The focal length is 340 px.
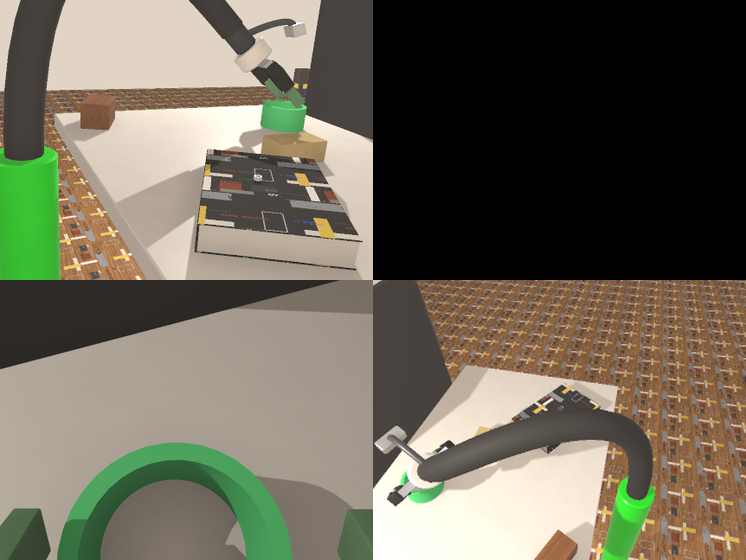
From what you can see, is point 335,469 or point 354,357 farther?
point 354,357

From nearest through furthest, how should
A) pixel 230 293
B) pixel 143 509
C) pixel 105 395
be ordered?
pixel 143 509 < pixel 105 395 < pixel 230 293

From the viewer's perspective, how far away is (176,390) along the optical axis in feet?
0.68

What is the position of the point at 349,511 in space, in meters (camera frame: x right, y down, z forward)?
(0.057, 0.032, 0.117)

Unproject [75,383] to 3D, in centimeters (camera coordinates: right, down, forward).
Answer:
(-6.8, -2.2, 20.5)

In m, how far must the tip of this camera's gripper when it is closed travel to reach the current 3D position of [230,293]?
0.33

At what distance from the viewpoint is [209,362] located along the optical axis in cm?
21.5

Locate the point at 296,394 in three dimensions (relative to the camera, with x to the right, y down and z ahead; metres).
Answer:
(0.069, -0.016, 0.211)

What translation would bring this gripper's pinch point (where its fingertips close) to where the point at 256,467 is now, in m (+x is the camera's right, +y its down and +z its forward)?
(0.038, -0.013, 0.070)

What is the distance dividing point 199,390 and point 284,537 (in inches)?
4.07

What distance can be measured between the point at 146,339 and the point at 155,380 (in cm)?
3.0

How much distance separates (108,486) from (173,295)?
271mm

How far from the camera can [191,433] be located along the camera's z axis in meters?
0.20

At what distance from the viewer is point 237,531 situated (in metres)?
0.18

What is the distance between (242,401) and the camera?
0.21 m

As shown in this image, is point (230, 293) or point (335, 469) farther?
point (230, 293)

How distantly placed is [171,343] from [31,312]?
6.69 inches

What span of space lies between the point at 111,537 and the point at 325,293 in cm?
21.5

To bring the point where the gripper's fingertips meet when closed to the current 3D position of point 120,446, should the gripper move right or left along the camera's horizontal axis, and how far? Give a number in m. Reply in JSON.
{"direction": "left", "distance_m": 0.040}

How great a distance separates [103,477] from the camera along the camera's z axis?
0.14 meters

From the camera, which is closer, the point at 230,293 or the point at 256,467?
the point at 256,467

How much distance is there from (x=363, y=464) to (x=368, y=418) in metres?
0.03

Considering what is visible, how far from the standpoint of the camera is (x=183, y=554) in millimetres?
176

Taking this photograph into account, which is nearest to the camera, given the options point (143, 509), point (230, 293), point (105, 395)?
point (143, 509)

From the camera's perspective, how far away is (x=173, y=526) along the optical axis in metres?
0.18

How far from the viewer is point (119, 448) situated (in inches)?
7.59
